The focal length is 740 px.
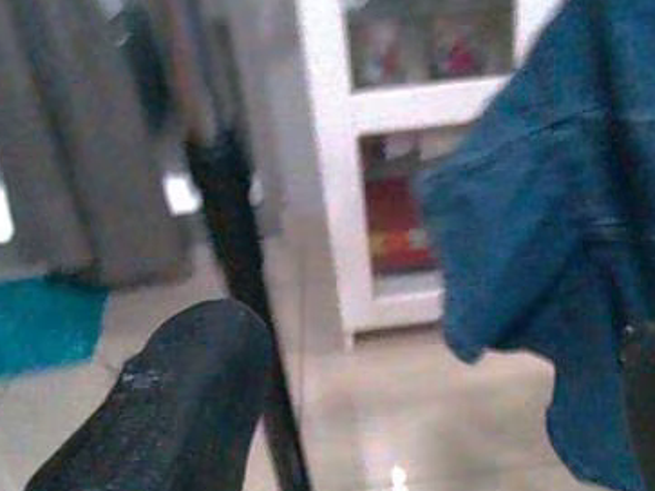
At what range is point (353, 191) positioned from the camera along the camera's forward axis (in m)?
1.095

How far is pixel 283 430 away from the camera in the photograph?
0.462 meters

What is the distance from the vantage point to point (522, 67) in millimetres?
373

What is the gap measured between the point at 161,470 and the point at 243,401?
2.2cm

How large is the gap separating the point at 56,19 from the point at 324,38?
0.469 meters

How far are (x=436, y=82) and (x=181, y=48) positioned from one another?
0.755 m

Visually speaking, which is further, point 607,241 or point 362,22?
point 362,22

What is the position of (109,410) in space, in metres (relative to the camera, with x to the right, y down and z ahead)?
(-0.021, 0.016, 0.073)

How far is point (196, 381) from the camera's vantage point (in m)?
0.077

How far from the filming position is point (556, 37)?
14.03 inches

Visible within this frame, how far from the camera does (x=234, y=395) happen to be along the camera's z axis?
8.3 cm

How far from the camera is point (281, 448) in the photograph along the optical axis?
470 millimetres

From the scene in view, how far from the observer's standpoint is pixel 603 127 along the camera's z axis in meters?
0.349

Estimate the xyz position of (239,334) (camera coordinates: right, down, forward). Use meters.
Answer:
(-0.010, 0.011, 0.089)

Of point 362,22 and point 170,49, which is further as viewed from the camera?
point 362,22

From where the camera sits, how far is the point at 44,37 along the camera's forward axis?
3.974ft

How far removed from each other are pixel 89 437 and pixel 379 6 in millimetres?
1043

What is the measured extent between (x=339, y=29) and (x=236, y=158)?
671 millimetres

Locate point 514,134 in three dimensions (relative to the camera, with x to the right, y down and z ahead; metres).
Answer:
(0.093, -0.054, 0.365)

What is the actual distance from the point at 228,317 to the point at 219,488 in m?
0.022
